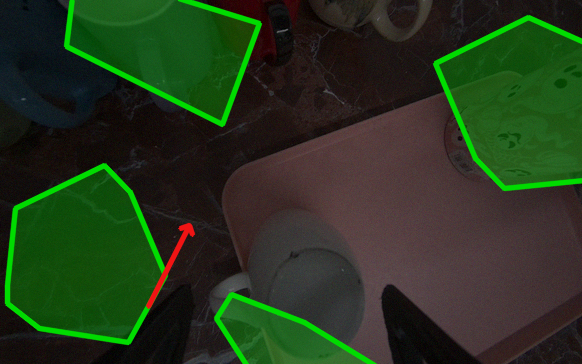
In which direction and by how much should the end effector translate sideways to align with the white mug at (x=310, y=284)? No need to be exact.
Right 1 cm
